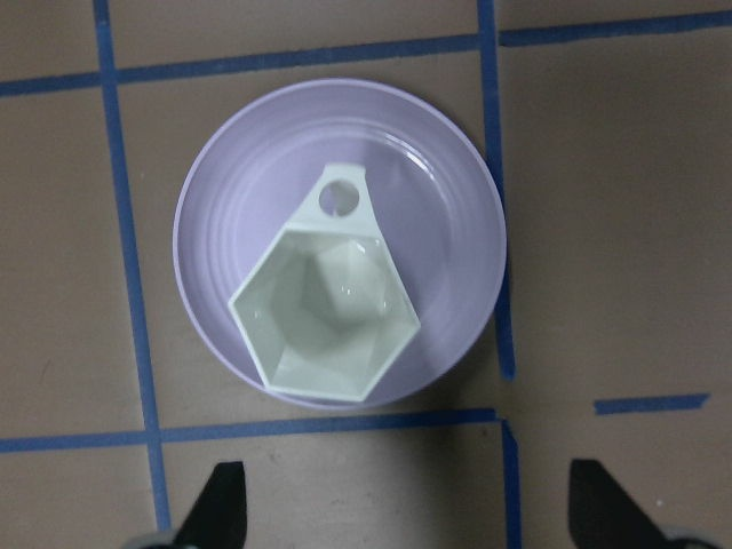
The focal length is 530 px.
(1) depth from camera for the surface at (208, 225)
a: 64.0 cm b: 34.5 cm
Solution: b
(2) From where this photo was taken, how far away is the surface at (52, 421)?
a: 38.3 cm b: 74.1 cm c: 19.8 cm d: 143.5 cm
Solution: a
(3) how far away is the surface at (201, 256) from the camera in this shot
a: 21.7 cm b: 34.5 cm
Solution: b
